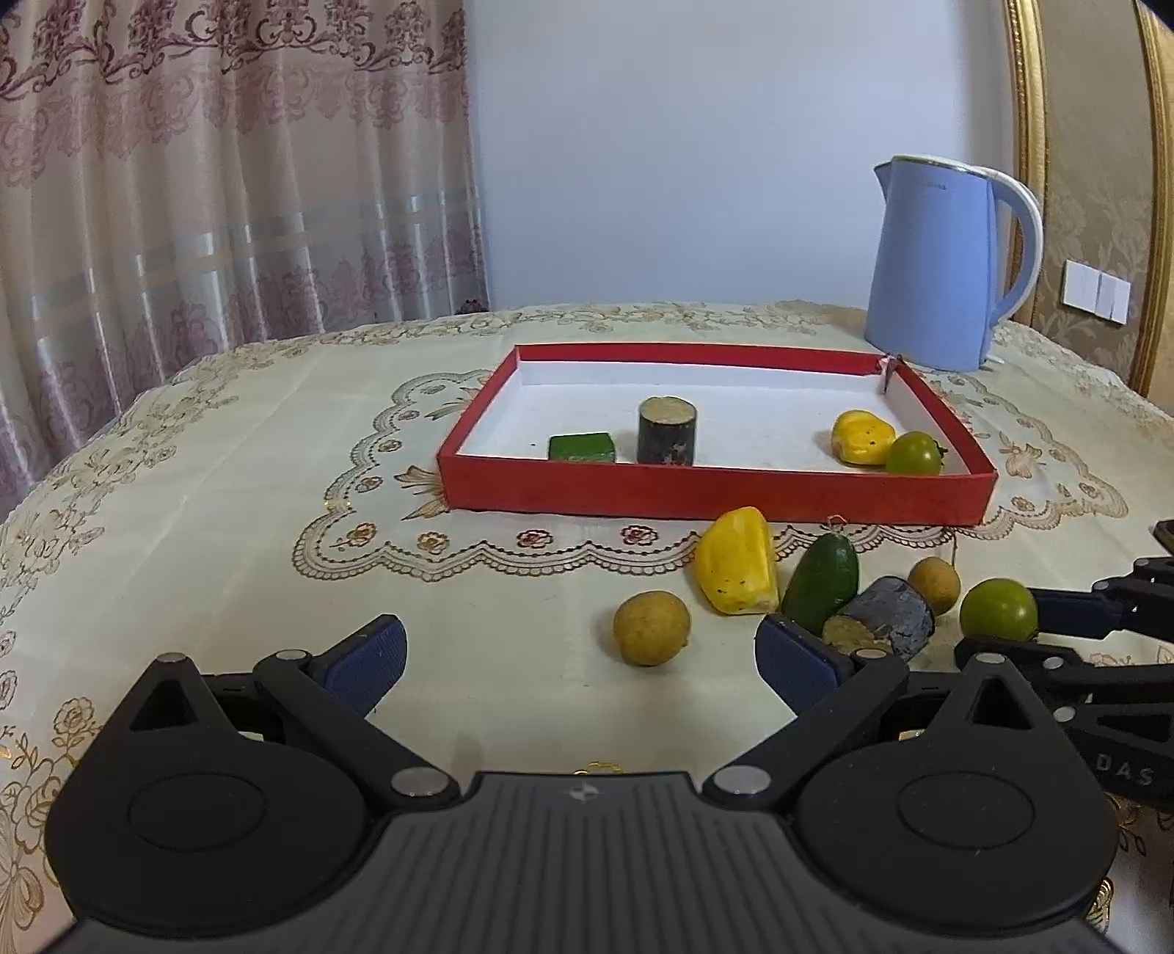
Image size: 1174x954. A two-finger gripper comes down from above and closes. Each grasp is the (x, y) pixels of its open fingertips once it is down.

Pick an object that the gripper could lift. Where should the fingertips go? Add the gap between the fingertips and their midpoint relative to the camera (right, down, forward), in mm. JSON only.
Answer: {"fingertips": [[592, 622], [714, 660]], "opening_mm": 51, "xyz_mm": [27, 59, 207]}

